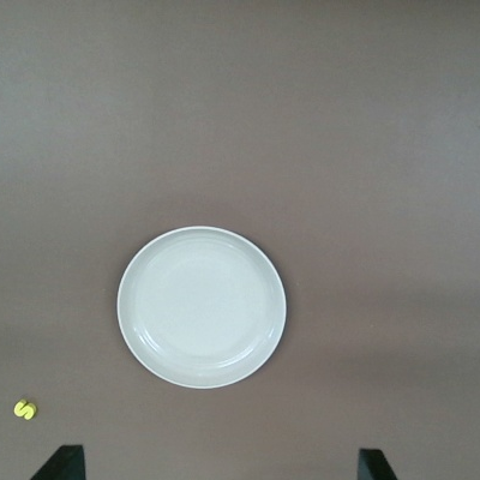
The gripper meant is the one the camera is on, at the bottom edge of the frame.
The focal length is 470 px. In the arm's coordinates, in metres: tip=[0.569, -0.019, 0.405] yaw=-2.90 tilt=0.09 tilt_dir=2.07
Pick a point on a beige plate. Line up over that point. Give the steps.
Beige plate: at (202, 306)
Spot straight below the gripper: (236, 272)
Gap right in the picture ≈ -0.043 m
Gap up in the picture ≈ -0.042 m
Picture right, in the arm's axes = (cos(yaw), sin(yaw)) = (cos(-2.90), sin(-2.90)) = (-0.971, -0.239)
Picture up, in the arm's axes = (-sin(yaw), cos(yaw)) = (0.239, -0.971)
Move = gap right · picture right + gap up · picture up = -0.043 · (-0.971, -0.239) + (-0.042) · (0.239, -0.971) = (0.032, 0.051) m
Target = tip + move = (0.569, -0.019) + (0.032, 0.051) = (0.601, 0.032) m
Distance to move = √(0.032² + 0.051²) = 0.060 m
Lined up before moving (within 0.02 m)? 0.060 ≥ 0.02, so no
